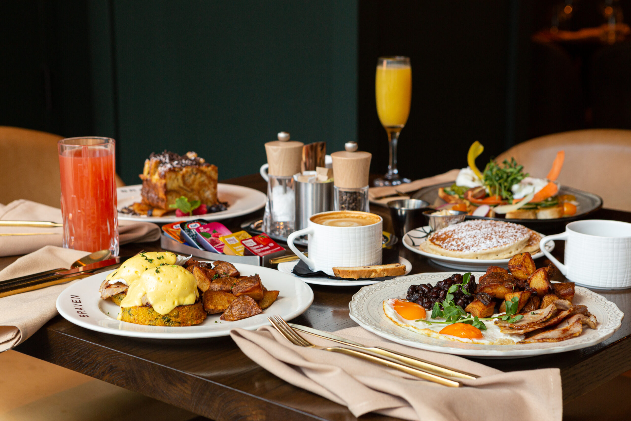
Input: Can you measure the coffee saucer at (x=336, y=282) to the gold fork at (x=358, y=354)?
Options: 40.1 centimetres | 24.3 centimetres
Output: 24.3 centimetres
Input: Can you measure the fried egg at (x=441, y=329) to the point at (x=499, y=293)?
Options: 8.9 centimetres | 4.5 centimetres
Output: 8.9 centimetres
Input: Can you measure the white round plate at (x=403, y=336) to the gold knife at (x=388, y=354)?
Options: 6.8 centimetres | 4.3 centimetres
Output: 4.3 centimetres
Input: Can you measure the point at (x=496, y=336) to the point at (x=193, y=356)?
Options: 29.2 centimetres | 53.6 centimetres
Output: 29.2 centimetres
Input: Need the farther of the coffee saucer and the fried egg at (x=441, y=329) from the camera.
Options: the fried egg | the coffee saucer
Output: the coffee saucer
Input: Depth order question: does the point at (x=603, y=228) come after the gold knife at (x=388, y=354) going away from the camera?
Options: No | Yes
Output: Yes
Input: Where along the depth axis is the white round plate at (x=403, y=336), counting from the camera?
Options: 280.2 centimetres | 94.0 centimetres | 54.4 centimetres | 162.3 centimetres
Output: 94.0 centimetres
